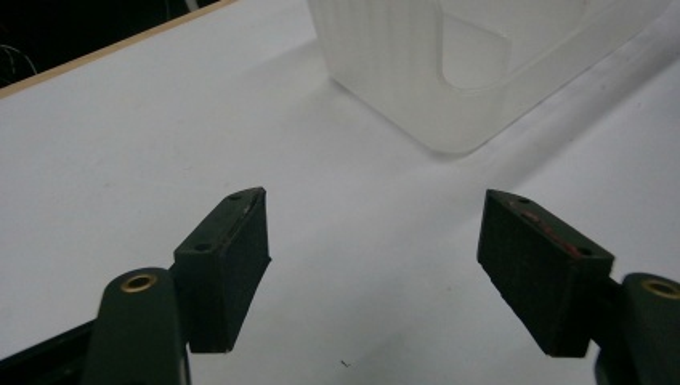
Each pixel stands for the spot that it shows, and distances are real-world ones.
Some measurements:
Point 329,246 and point 85,260 are 13.5 cm apart.
The distance between the camera and point 642,68 comes out to 22.3 cm.
The camera is separated from point 85,260 by 18.9 cm.
Measured from the camera, point 347,48 is 20.7 cm away.
Of point 148,143 and point 329,246, the shallower in depth is point 329,246.
Ranking point 352,344 and point 95,279 by depth, the farther comes out as point 95,279.
